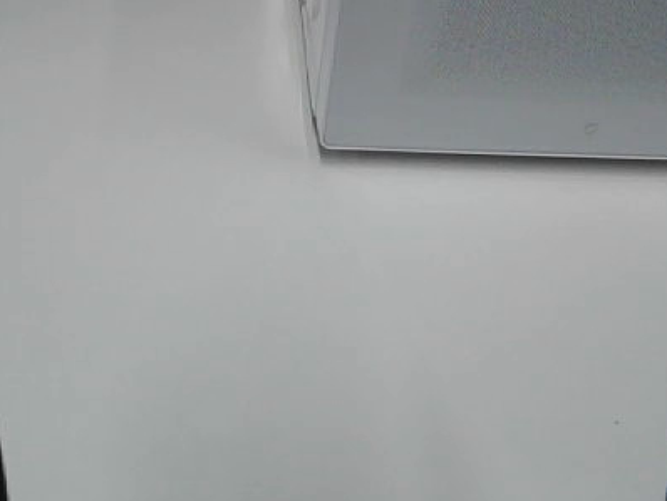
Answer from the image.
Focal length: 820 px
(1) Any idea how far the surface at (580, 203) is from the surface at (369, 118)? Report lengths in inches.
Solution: Approx. 6.0 in
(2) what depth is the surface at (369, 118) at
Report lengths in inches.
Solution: Approx. 19.9 in
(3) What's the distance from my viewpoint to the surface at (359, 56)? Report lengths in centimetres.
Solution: Approx. 47.0 cm
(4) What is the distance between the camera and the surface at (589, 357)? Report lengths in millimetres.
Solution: Approx. 458 mm
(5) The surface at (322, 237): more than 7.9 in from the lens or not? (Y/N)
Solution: Y
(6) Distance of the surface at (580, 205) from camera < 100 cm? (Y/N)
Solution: Y
